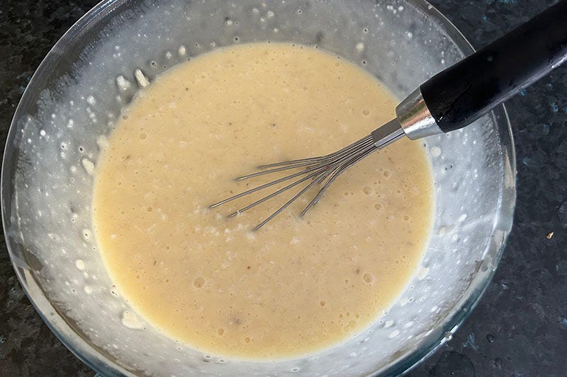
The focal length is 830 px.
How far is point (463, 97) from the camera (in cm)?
32.0
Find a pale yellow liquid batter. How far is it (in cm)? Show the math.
Location: (289, 250)
Opposite edges: (96, 176), (428, 233)
Size in the image = sqrt((428 - 96)^2 + (233 - 176)^2) = 337 px
Real size ≈ 16.5 cm
Distance = focal length * real size / size in the image = 830 * 16.5 / 337 = 40.6 cm
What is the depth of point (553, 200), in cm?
41.2
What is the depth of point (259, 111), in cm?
42.7
